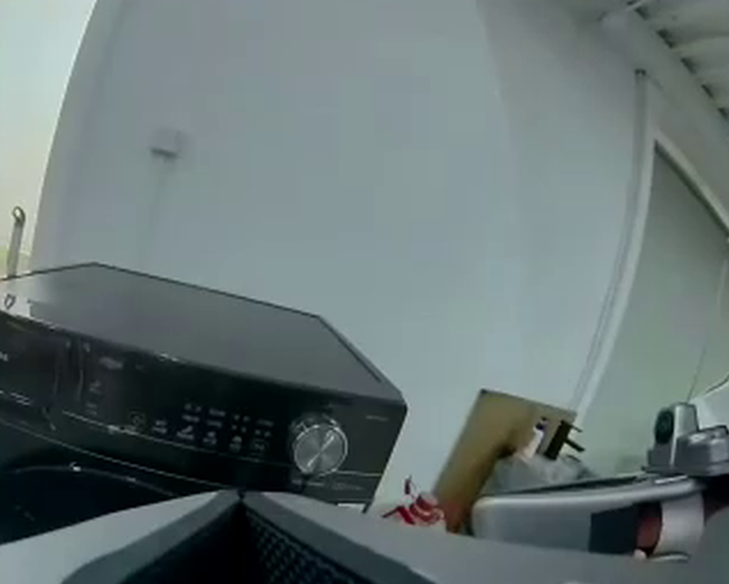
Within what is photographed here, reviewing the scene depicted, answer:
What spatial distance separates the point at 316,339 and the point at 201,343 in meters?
0.25

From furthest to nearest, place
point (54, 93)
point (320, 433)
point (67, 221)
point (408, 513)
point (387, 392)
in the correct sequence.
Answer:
point (54, 93) > point (67, 221) > point (408, 513) > point (387, 392) > point (320, 433)

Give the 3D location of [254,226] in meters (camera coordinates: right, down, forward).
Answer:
(-0.324, -0.206, 1.018)

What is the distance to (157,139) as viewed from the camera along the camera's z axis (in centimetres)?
88.1

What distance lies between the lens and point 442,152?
121.2 centimetres

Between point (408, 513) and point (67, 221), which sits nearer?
point (408, 513)

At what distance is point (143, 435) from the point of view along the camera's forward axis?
0.29 m

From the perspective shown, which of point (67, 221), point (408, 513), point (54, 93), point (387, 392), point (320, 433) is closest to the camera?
point (320, 433)

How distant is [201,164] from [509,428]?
1.52 meters

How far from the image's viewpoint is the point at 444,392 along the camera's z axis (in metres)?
1.33

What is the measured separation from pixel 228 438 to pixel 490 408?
1303mm

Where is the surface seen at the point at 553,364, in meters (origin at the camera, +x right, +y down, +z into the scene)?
(0.819, 0.288, 1.512)

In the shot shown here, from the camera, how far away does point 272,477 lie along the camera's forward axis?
342 millimetres

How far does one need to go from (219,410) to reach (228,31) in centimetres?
116.4

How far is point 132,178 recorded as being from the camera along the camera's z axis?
0.86 m

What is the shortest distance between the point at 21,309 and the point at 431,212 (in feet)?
3.82

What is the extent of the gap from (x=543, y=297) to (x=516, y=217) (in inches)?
13.40

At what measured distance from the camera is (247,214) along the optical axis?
39.60 inches

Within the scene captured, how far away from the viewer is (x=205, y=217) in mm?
962

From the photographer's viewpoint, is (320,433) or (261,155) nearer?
(320,433)

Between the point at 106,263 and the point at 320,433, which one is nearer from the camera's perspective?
the point at 320,433

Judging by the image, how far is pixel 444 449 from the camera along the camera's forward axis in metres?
1.38

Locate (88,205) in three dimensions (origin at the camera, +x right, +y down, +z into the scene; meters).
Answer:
(-0.807, -0.293, 0.819)
